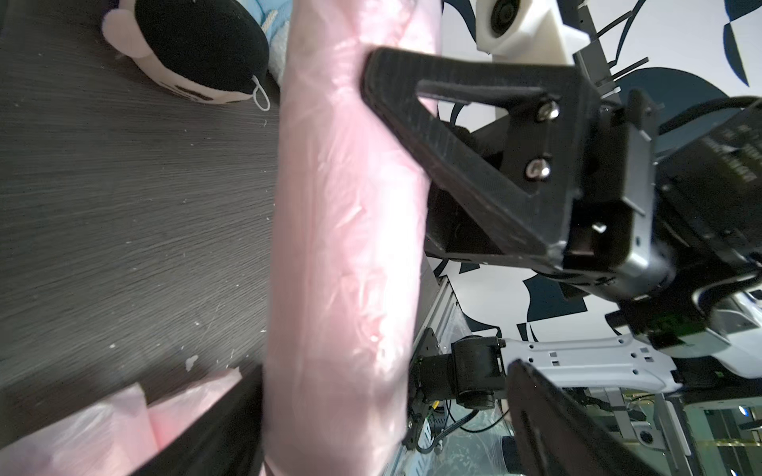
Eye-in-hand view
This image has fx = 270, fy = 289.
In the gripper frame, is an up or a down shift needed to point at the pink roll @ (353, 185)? up
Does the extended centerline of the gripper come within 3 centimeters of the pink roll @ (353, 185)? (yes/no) no
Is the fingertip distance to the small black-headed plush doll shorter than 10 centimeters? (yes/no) no
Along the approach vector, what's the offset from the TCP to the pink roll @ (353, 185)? ~1.0 centimeters
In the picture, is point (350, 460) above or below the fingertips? below
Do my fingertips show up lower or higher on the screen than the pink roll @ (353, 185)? lower
